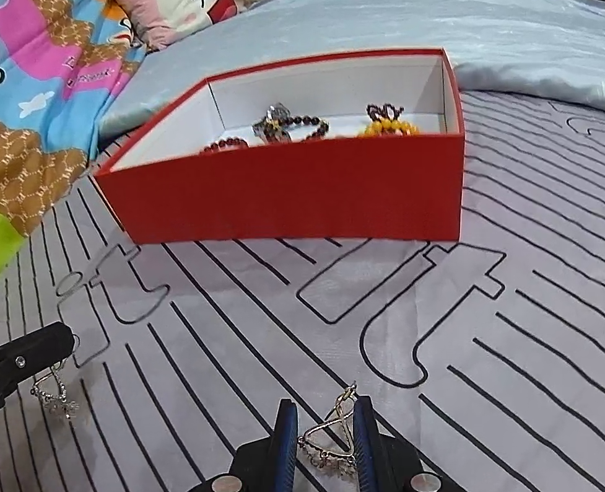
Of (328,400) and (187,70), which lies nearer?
(328,400)

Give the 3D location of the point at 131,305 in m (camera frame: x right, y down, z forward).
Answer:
(-0.109, 0.034, 0.225)

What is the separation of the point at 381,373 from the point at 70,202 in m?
0.382

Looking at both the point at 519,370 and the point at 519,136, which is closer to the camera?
the point at 519,370

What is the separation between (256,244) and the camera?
235mm

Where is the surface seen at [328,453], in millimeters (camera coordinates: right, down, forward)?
(10, 81, 135)

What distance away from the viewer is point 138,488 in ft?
0.451

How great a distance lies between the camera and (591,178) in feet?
0.717

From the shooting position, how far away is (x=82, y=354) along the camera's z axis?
8.07 inches

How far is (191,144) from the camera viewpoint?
0.339m

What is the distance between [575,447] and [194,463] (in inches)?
6.38

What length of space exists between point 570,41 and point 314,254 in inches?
21.92

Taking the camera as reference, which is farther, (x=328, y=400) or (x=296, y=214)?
(x=296, y=214)

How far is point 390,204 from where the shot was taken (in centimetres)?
19.6

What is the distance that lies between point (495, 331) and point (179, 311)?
16.8 cm

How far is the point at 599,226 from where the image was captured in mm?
185

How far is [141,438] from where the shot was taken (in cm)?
15.6
